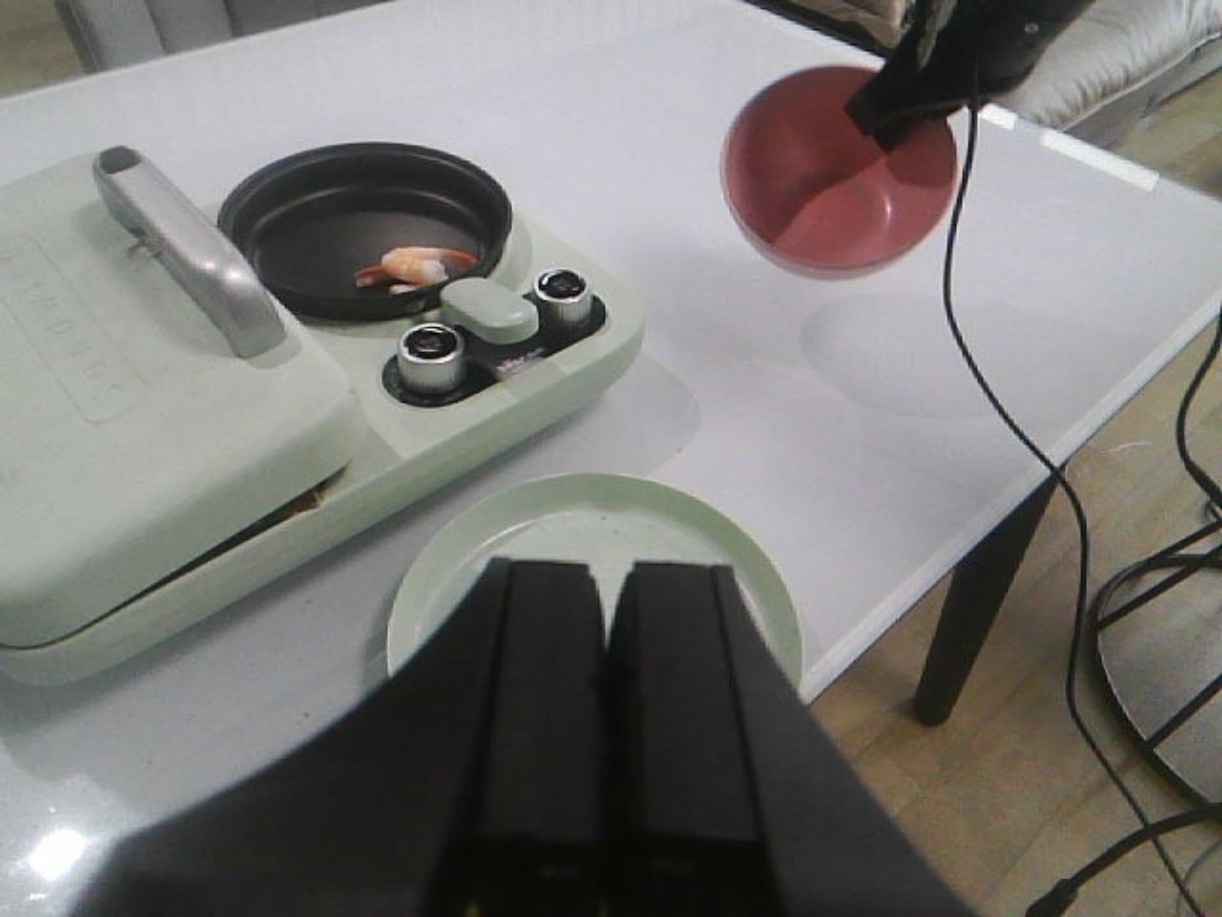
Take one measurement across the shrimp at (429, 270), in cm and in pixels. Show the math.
True span ≈ 6.3 cm
Edge pixels: (359, 270), (470, 270)
Span in pixels = 470 − 359 = 111 px
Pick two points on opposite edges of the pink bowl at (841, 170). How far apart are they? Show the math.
True span ≈ 12.4 cm
Edge pixels: (744, 109), (923, 237)
Span in pixels = √((923 − 744)² + (237 − 109)²) = 220 px
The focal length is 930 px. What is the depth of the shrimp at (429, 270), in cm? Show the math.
Distance = focal length × true span ÷ span in pixels = 930 × 6.3 ÷ 111 = 52.8 cm
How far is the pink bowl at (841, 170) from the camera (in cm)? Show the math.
Distance = focal length × true span ÷ span in pixels = 930 × 12.4 ÷ 220 = 52.4 cm
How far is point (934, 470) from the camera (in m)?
0.53
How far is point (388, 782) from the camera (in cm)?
6.9
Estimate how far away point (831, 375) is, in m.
0.59
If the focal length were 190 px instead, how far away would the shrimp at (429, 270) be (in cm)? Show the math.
Distance = focal length × true span ÷ span in pixels = 190 × 6.3 ÷ 111 = 10.8 cm
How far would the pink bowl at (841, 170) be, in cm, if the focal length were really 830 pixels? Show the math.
Distance = focal length × true span ÷ span in pixels = 830 × 12.4 ÷ 220 = 46.8 cm
